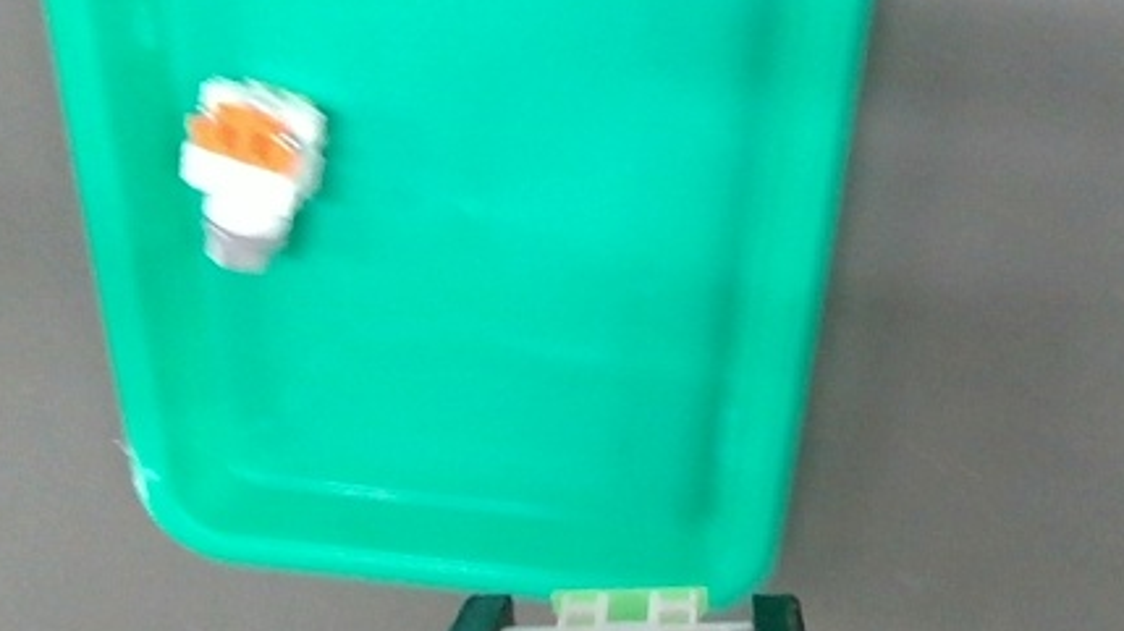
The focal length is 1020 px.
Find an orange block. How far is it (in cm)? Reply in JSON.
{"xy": [250, 171], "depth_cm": 35.2}
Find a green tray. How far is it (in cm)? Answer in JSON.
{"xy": [530, 195], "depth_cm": 38.2}
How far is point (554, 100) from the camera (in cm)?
36.5
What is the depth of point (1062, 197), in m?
0.372
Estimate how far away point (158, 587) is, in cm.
48.2
